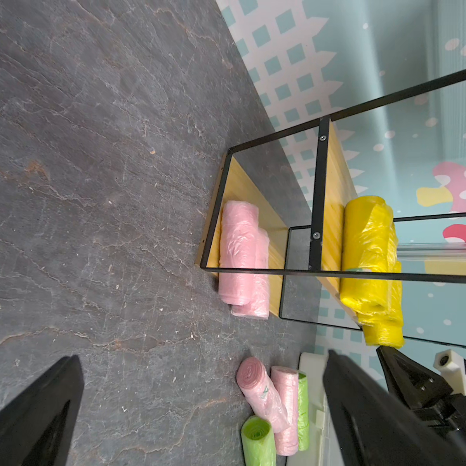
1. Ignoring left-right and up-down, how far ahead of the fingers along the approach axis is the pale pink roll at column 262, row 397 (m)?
Measured along the approach axis, the fingertips are short of the pale pink roll at column 262, row 397 by 0.197 m.
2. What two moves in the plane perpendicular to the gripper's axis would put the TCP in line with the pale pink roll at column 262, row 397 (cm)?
The in-plane displacement from the gripper axis to the pale pink roll at column 262, row 397 amounts to 10.2 cm to the right and 33.4 cm down.
